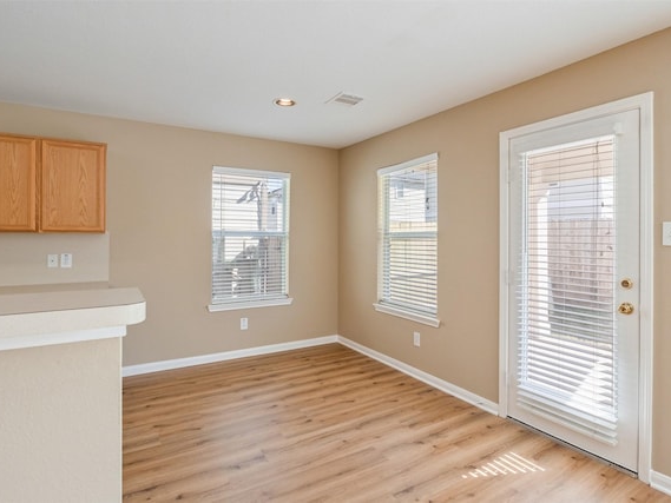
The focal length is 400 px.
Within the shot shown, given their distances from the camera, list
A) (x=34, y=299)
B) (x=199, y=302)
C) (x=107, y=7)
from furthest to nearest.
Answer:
(x=199, y=302), (x=107, y=7), (x=34, y=299)

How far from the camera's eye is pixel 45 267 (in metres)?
3.46

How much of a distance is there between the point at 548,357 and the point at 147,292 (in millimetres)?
3551

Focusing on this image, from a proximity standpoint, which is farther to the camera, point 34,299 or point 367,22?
point 367,22

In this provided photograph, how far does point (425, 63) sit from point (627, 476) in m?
2.72

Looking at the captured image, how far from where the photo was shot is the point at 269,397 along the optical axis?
3.35 m

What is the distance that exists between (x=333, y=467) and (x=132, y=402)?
6.17ft

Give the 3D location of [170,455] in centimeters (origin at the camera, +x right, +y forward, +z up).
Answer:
(-102, 247, -126)

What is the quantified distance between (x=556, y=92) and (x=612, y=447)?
7.32 ft

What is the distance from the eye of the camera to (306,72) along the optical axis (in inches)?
106

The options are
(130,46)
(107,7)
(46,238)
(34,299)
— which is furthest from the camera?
(46,238)

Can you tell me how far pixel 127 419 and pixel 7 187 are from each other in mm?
1997

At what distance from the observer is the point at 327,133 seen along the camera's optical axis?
4284mm

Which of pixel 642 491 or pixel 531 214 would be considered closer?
pixel 642 491

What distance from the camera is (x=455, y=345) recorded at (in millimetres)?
3381

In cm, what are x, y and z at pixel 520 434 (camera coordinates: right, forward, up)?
(128, 269, -126)

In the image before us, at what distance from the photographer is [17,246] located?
336 centimetres

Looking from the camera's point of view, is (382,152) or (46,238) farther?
(382,152)

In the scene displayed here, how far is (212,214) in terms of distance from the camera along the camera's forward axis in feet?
14.0

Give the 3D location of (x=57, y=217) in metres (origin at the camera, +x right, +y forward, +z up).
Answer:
(-2.26, 3.27, 0.28)

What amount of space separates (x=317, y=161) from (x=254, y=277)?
1615 millimetres

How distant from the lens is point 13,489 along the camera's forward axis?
3.69 ft

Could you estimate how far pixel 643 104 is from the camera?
2.14 metres
